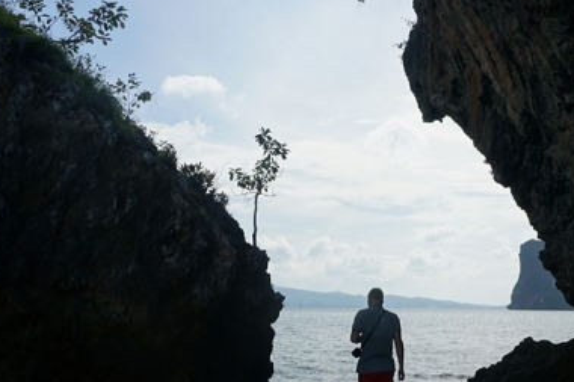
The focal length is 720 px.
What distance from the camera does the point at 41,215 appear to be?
917 cm

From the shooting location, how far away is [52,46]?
10.2 meters

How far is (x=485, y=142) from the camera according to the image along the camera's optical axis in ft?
41.5

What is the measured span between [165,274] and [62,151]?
1934mm

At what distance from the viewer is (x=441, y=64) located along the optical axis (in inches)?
532

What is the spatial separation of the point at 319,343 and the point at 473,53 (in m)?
40.1

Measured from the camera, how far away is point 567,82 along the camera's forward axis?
950 cm

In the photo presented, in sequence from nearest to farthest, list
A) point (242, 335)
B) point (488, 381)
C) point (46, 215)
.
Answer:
point (488, 381)
point (46, 215)
point (242, 335)

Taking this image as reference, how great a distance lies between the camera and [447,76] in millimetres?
13494

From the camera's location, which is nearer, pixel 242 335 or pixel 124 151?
pixel 124 151

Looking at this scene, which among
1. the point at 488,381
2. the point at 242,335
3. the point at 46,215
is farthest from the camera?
the point at 242,335

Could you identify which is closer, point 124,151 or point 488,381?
point 488,381

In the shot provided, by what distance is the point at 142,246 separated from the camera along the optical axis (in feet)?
31.1

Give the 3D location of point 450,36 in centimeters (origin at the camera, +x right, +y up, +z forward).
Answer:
(278, 259, 1217)

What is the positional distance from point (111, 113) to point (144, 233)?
5.84 ft

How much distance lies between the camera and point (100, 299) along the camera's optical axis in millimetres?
9102

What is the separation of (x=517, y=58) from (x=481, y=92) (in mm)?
2048

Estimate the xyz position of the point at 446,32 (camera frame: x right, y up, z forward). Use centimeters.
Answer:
(272, 269, 1227)

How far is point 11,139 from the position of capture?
920 centimetres

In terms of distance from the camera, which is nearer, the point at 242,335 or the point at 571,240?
the point at 571,240

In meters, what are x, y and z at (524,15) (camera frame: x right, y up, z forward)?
(3.12, 2.30, 9.34)

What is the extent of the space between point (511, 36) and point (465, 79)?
102 inches

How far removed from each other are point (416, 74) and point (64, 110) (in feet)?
26.5
